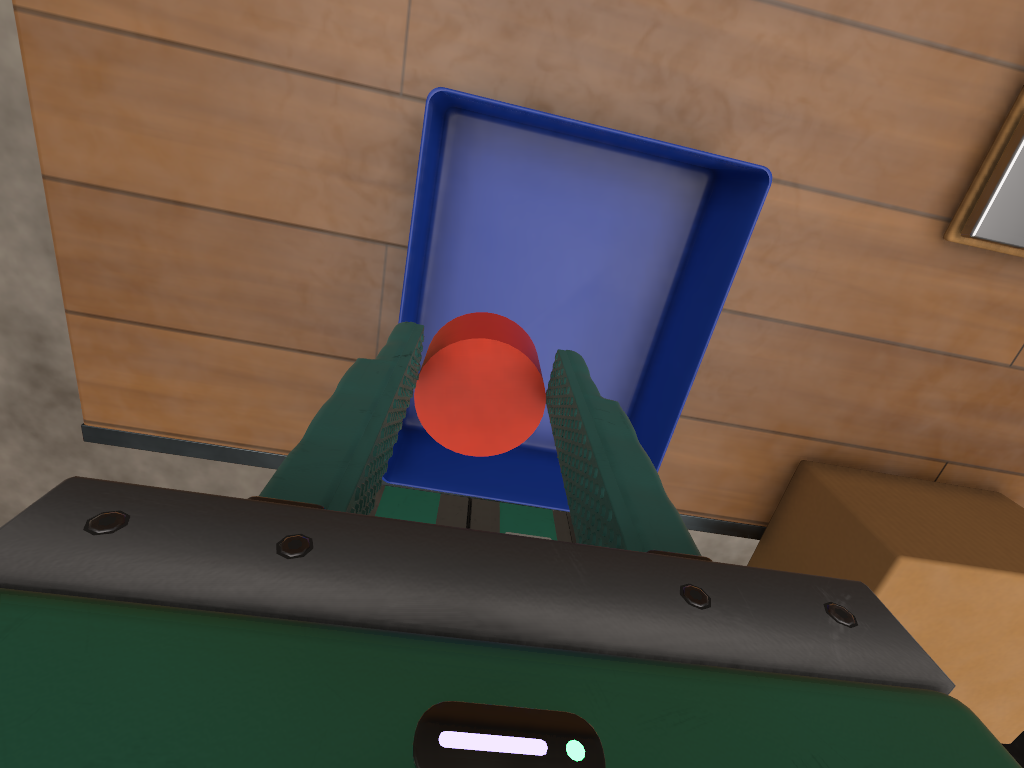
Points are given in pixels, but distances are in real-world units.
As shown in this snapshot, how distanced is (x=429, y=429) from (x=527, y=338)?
0.202 feet

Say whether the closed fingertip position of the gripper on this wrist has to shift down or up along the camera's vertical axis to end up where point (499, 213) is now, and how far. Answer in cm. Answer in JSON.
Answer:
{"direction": "up", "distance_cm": 16.8}

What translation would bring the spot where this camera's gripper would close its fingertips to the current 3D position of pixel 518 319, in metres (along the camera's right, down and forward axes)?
(0.018, -0.064, 0.353)

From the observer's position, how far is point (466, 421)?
0.707ft

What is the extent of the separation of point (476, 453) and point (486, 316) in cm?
6.3

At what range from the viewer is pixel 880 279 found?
557 mm

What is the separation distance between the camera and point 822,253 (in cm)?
54.3

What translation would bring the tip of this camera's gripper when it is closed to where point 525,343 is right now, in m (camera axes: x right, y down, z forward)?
(0.016, -0.009, 0.011)

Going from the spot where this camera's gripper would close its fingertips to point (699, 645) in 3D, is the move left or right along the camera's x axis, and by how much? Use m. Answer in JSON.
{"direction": "right", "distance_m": 0.036}

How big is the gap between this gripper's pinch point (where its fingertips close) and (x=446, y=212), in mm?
352

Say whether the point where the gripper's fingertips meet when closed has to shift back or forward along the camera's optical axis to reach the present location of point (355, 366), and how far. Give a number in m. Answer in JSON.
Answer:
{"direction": "back", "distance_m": 0.058}

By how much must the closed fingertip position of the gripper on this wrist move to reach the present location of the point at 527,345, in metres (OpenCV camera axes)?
(0.017, -0.008, 0.012)

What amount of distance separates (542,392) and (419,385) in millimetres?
52

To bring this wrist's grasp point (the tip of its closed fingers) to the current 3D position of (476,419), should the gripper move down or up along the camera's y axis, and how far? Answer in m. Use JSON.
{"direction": "down", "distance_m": 0.024}

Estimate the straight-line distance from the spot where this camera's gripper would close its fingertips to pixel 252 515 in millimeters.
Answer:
141

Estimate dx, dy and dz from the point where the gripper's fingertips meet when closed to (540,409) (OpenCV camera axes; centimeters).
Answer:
(2.3, 2.0, 0.6)

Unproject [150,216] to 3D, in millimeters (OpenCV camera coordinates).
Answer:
(-372, -172, 510)

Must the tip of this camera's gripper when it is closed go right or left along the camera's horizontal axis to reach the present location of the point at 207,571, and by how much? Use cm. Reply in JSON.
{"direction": "left", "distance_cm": 2.7}

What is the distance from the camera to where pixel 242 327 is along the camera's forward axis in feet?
1.839

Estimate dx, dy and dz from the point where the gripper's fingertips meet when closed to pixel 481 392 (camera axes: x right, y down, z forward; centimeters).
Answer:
(-0.2, 1.2, 0.2)
